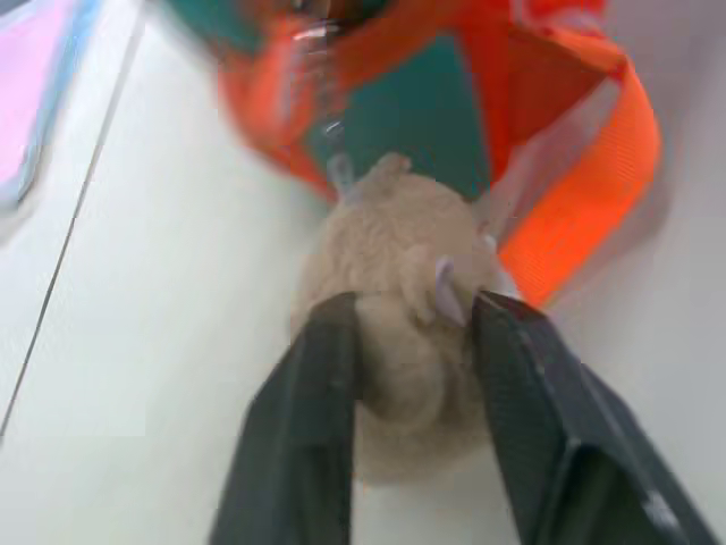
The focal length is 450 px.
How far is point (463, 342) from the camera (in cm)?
8.9
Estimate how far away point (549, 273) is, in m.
0.13
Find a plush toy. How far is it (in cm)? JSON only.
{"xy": [402, 244], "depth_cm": 9.7}
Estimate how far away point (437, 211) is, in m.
0.10
